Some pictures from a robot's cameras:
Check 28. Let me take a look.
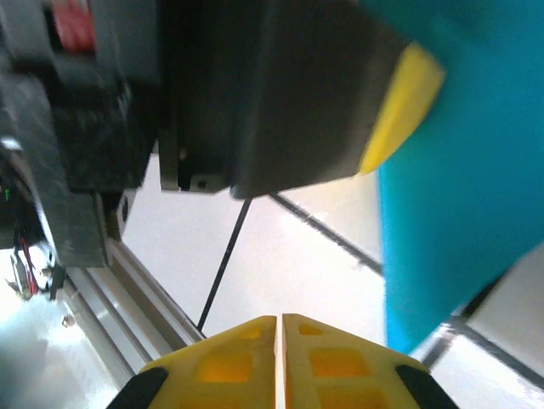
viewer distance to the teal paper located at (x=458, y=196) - 108 mm
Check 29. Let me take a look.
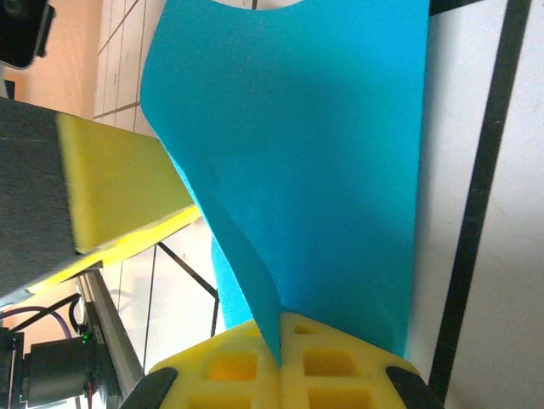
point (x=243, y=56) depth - 105 mm
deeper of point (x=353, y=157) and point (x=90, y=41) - point (x=90, y=41)
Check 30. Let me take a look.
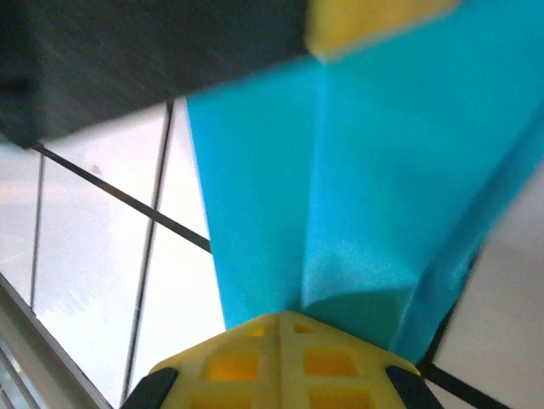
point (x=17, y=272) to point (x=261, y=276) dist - 201 mm
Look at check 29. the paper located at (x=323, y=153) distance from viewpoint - 93 mm
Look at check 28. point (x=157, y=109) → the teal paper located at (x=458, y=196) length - 94 mm
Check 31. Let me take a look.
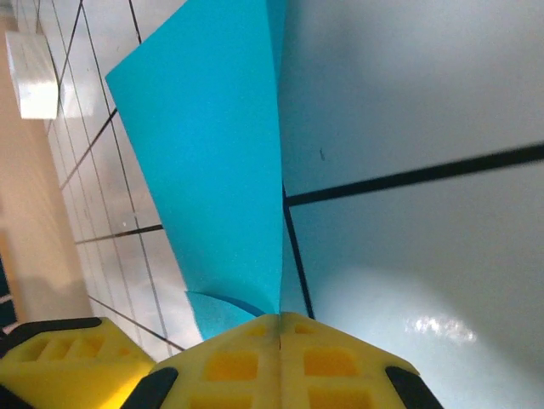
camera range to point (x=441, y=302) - 92 mm
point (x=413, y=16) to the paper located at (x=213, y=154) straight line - 95 mm
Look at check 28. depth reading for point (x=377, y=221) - 126 mm
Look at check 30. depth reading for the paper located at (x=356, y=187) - 75 mm
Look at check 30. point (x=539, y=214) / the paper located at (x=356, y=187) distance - 34 mm
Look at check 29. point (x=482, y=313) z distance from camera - 63 mm
